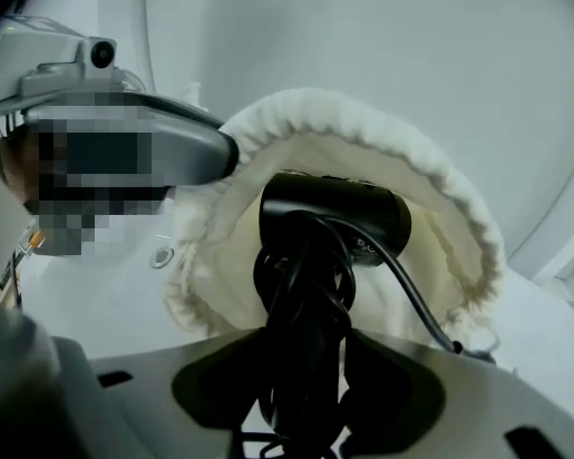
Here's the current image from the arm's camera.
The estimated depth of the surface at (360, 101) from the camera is thirty-three centimetres.
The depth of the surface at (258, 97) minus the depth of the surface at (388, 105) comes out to seven centimetres.
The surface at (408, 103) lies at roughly thirty centimetres from the camera.
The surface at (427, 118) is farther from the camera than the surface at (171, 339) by eight centimetres.
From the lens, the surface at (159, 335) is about twenty-three centimetres away.
